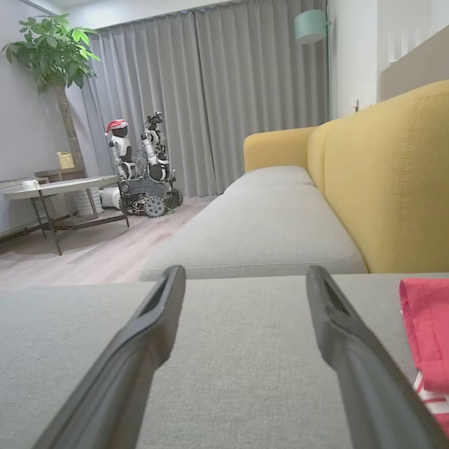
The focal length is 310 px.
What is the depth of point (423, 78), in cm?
112.6
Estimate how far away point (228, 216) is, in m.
1.051
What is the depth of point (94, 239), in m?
2.421
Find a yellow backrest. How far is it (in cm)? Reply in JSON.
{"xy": [439, 178], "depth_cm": 54.8}
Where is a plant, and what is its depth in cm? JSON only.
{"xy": [51, 52], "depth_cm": 281.9}
